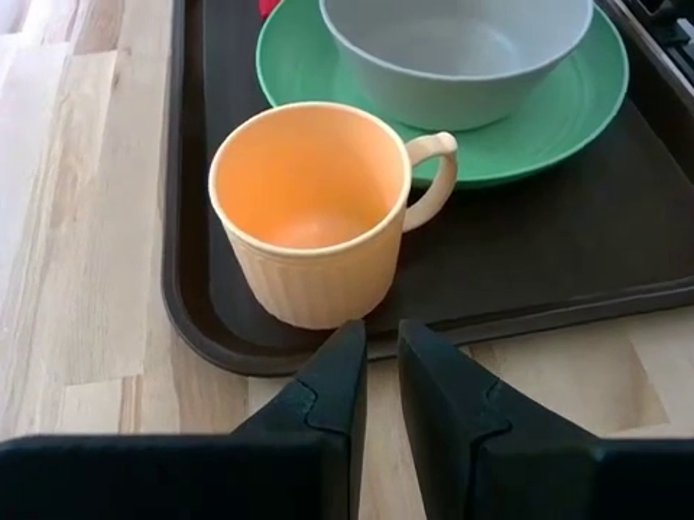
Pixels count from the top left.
From the camera's point of view, is the point at <558, 103> or the point at <690, 48> farther away?
Answer:
The point at <690, 48> is the farther one.
From the camera's point of view, which is nearer: the point at <258, 59> or the point at <7, 46>?
Answer:
The point at <258, 59> is closest.
Is the point at <606, 425> or is the point at <32, 119> the farther one from the camera?
Answer:
The more distant is the point at <32, 119>.
Is the point at <615, 33> in excess of 460 millimeters from the lens?
Answer:
no
How far would I have to move to get from the point at <32, 119> to the point at <690, 48> in a straight line?
Answer:
Best guess: 523 millimeters.
